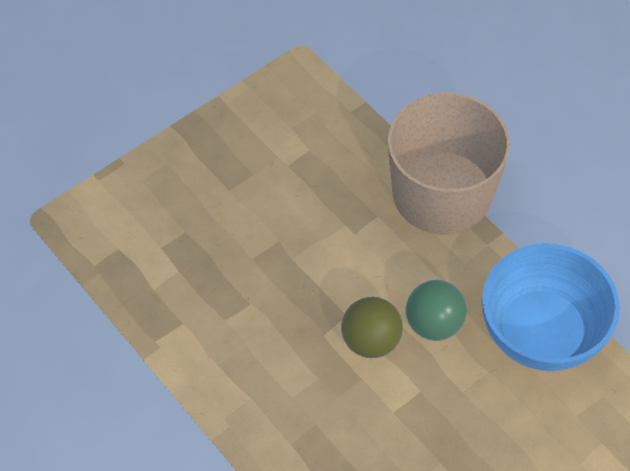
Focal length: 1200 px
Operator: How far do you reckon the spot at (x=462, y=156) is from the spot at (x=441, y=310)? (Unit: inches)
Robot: 6.4
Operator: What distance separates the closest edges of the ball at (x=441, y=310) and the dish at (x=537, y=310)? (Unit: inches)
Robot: 0.4
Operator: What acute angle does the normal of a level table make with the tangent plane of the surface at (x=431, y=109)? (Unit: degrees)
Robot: 4
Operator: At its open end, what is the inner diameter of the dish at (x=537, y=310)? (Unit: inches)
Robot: 3.4
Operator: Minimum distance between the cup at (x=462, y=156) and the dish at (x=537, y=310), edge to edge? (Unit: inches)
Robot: 1.8
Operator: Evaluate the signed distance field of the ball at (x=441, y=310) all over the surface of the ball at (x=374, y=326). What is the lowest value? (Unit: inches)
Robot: 0.2
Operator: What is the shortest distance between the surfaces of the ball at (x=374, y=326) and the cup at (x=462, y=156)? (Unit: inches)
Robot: 3.0
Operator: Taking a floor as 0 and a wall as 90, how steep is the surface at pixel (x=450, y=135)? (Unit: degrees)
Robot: 85
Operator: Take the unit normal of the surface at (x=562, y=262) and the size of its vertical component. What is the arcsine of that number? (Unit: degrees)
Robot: 14
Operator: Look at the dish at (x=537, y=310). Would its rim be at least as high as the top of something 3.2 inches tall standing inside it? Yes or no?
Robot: no
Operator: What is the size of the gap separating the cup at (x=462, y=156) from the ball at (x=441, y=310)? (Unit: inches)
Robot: 2.1
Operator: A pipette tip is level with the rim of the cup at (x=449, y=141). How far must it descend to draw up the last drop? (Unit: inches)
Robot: 2.4
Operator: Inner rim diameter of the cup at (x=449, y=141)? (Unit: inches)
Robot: 3.2
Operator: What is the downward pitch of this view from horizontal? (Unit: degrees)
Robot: 58
